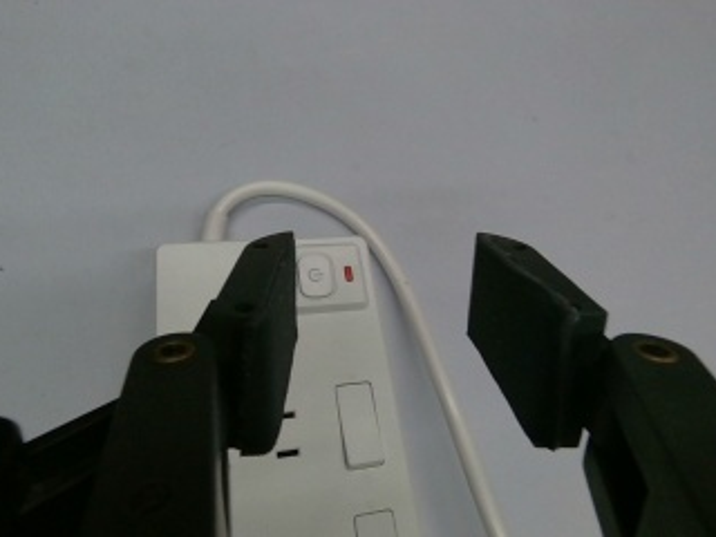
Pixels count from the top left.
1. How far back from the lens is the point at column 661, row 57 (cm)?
35.1
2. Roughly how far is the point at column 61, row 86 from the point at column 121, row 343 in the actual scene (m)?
0.135
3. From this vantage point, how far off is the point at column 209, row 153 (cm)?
23.6
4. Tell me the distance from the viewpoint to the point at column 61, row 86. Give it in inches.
9.2
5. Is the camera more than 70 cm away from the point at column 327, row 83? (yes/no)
no
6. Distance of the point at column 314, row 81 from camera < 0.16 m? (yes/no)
no
